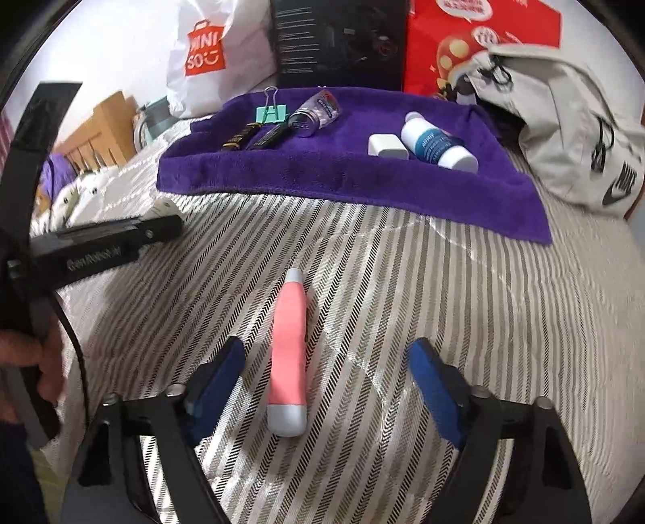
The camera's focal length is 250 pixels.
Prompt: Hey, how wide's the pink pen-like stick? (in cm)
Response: 1.6 centimeters wide.

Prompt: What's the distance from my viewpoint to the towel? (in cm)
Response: 16.3 centimeters.

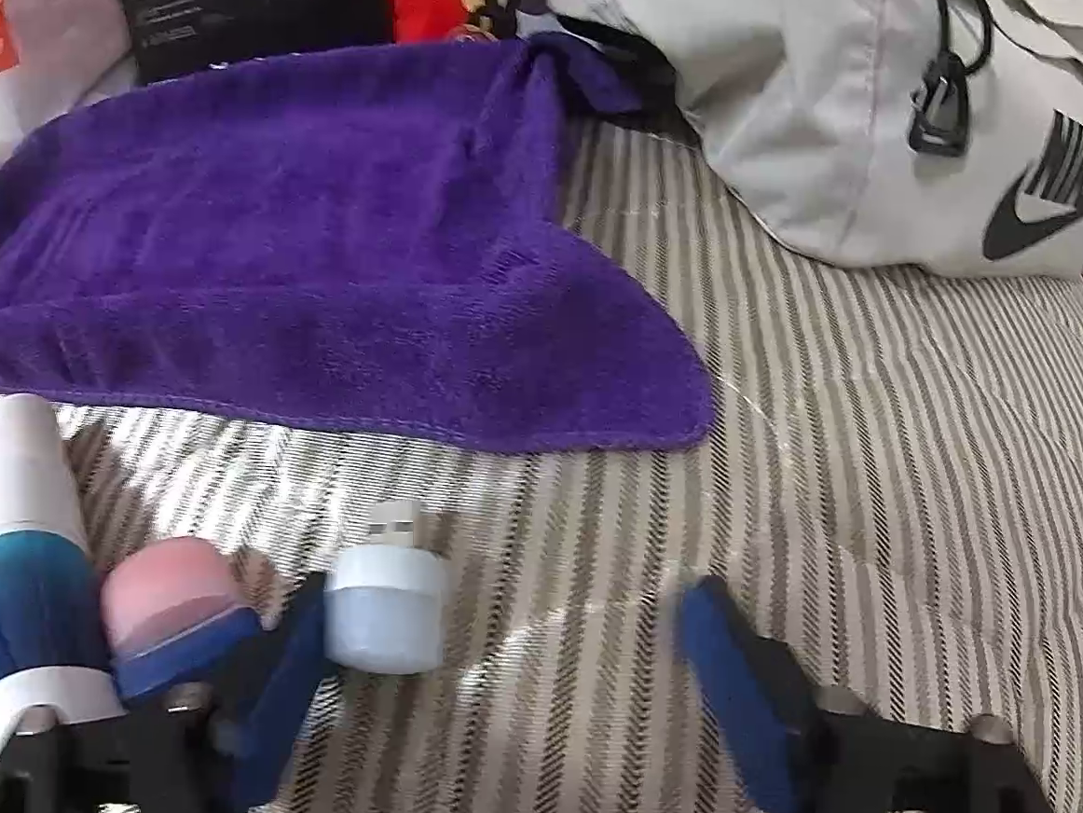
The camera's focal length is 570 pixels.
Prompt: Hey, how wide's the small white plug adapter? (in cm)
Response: 2.4 centimeters wide.

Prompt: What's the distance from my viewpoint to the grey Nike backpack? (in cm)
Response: 12.1 centimeters.

